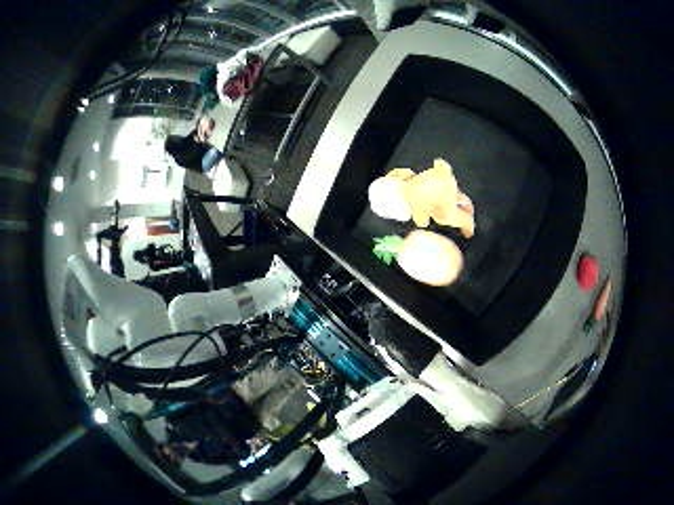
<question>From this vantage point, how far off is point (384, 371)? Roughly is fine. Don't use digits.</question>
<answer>Thirty-two centimetres.</answer>
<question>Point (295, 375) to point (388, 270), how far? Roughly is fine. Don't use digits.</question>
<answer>One hundred thirty-seven centimetres.</answer>
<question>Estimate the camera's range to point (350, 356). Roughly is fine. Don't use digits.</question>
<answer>Thirty-eight centimetres.</answer>
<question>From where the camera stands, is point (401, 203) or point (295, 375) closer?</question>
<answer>Point (401, 203).</answer>
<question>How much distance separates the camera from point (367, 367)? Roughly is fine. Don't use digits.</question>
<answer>Thirty-six centimetres.</answer>
